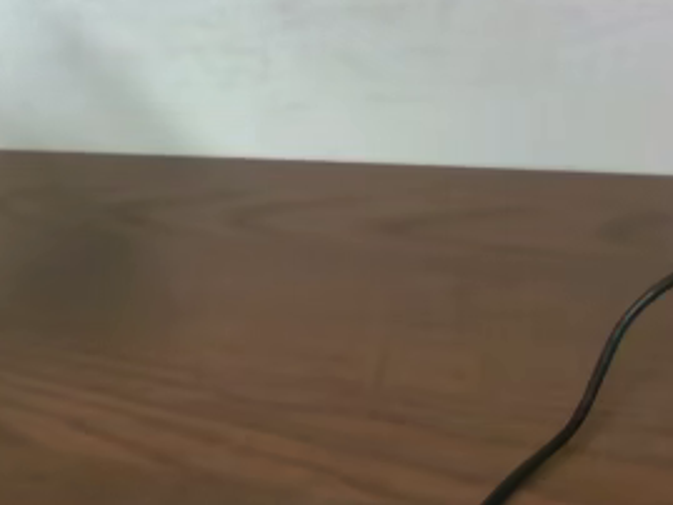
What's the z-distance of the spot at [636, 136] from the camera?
58.7 centimeters
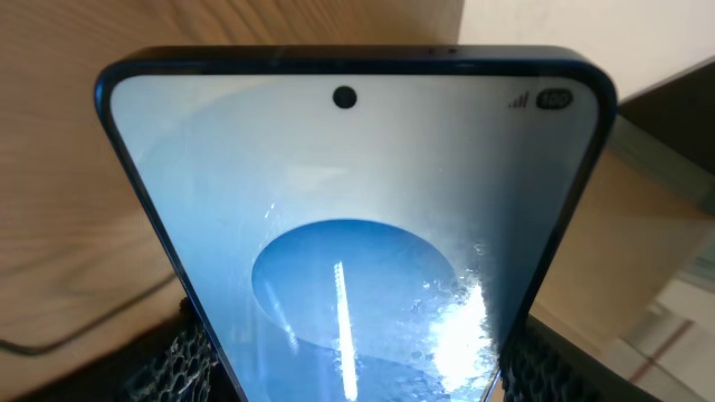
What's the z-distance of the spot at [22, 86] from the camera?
17.3 centimeters
